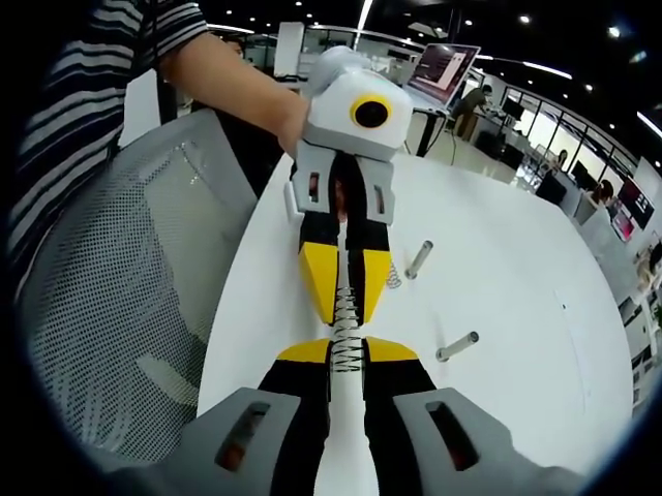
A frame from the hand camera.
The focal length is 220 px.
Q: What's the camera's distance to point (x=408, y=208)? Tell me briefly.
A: Point (x=408, y=208) has a depth from the camera of 37.6cm.
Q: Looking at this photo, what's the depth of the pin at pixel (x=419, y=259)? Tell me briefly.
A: The pin at pixel (x=419, y=259) appears at a camera distance of 24.3cm.
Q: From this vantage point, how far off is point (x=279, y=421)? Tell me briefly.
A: From the viewpoint of this photo, point (x=279, y=421) is 4.3cm away.
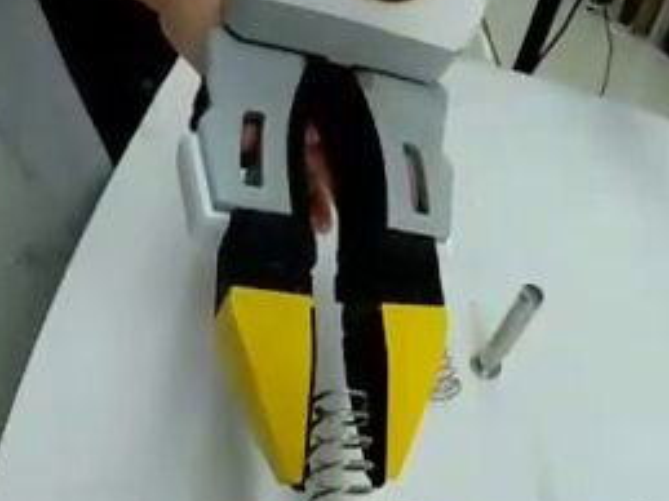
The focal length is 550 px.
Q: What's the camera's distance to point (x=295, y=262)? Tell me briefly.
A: Point (x=295, y=262) has a depth from the camera of 13.8cm.
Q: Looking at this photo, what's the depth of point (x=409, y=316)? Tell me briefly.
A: Point (x=409, y=316) appears at a camera distance of 14.4cm.
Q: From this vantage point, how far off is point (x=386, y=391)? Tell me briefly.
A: From the viewpoint of this photo, point (x=386, y=391) is 13.3cm away.
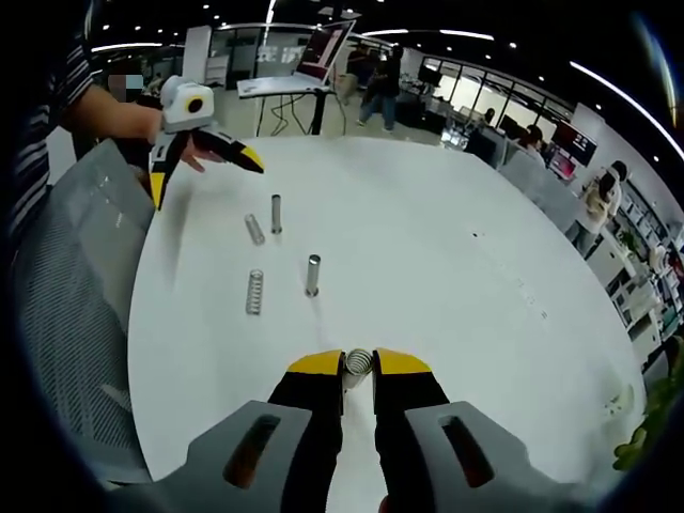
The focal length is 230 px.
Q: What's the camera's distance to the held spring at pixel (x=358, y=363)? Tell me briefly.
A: The held spring at pixel (x=358, y=363) has a depth from the camera of 11.3cm.
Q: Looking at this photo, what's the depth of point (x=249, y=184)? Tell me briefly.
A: Point (x=249, y=184) appears at a camera distance of 38.4cm.
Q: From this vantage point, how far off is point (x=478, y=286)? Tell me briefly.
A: From the viewpoint of this photo, point (x=478, y=286) is 31.5cm away.
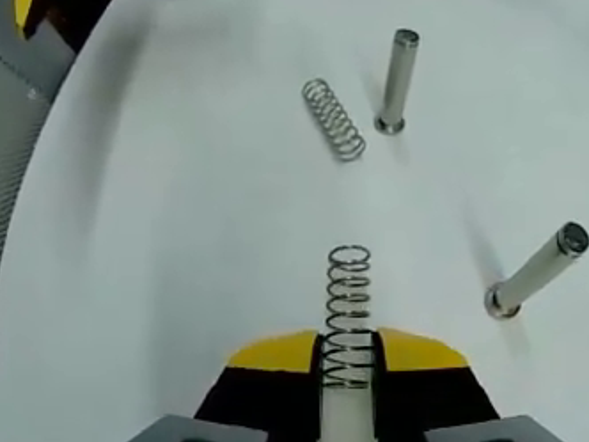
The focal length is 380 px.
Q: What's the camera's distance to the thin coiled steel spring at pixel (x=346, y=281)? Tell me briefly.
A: The thin coiled steel spring at pixel (x=346, y=281) has a depth from the camera of 15.1cm.
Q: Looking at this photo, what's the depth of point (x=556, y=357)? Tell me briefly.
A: Point (x=556, y=357) appears at a camera distance of 12.4cm.
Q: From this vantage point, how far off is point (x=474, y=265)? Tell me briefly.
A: From the viewpoint of this photo, point (x=474, y=265) is 15.1cm away.
